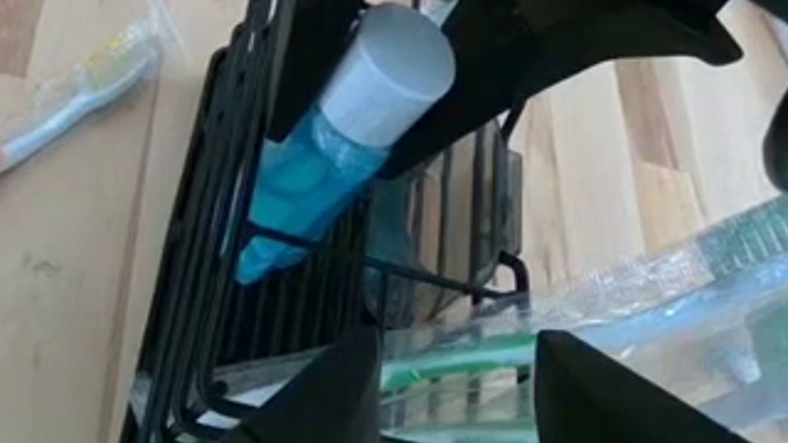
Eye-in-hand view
Input: What depth does the camera see the blue-liquid bottle at in metres?
Output: Roughly 0.153 m.
Input: Compute the up-down displacement of the blue-liquid bottle from the gripper's pointing axis in the gripper's own frame. Answer in metres.
Output: Up: 0.028 m.
Input: Exercise: find the lateral displacement from the fingertips to the blue-liquid bottle. Answer in metres.
Output: Left: 0.009 m.
